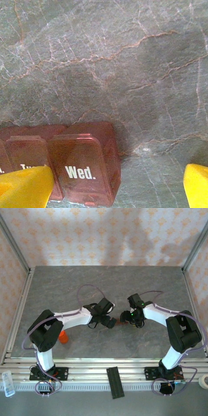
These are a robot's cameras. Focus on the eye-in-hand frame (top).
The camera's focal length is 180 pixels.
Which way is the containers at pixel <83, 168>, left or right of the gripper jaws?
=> left
